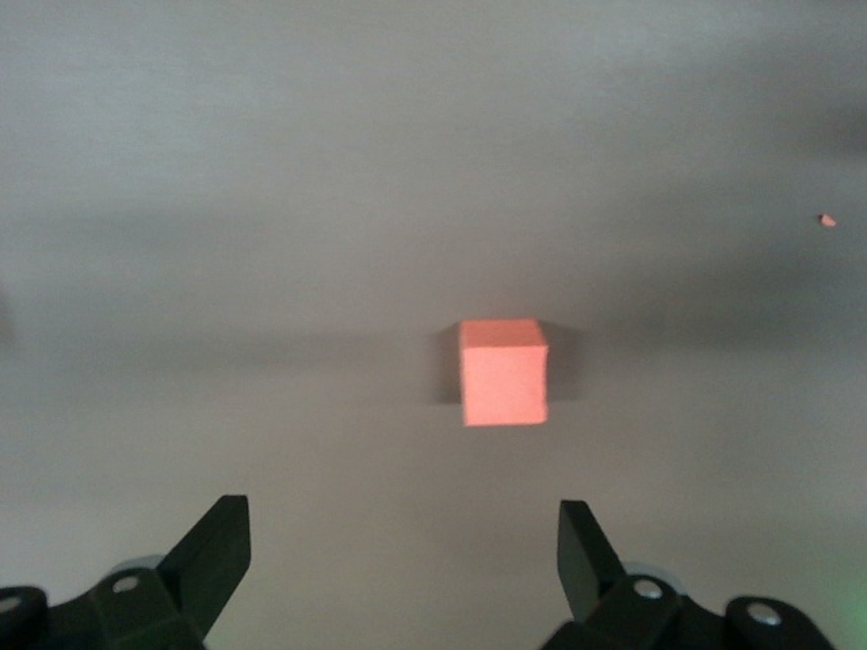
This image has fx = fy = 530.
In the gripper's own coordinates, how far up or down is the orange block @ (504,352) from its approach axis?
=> It's 1.1 inches up.
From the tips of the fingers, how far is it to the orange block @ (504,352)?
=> About 8.6 inches from the orange block @ (504,352).
